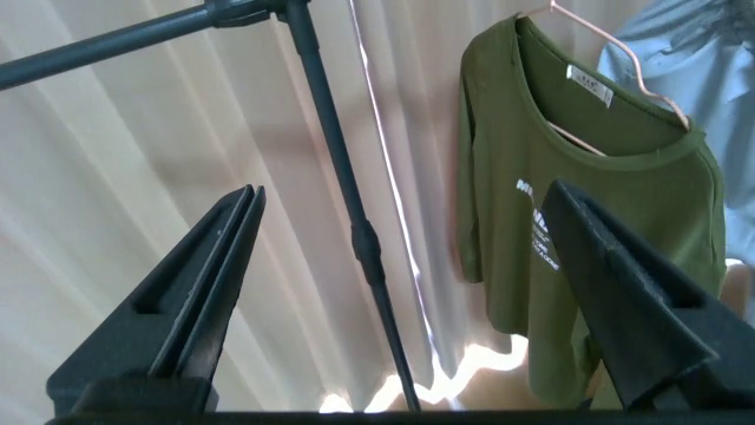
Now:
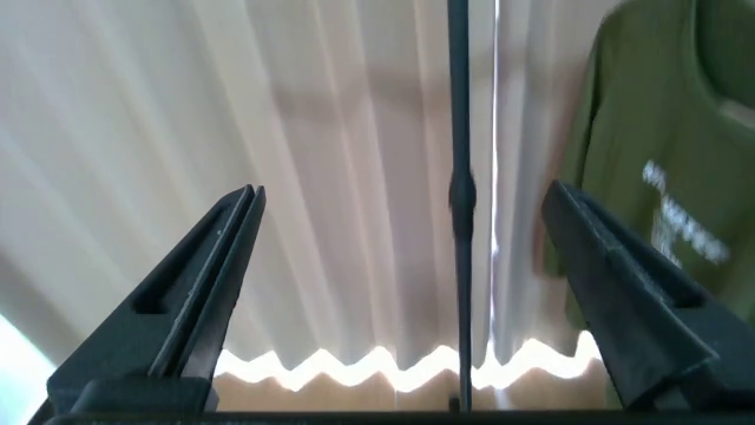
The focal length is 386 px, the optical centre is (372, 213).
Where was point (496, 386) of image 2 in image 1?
[449, 398]
